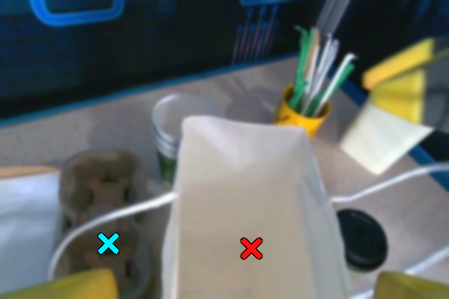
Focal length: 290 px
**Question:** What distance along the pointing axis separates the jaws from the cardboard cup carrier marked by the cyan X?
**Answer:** 21.8 cm

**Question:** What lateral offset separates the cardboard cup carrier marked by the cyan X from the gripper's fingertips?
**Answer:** left by 17.0 cm

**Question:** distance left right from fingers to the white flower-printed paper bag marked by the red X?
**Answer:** right by 1.1 cm

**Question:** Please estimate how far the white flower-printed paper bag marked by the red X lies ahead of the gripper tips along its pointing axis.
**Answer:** 28.9 cm

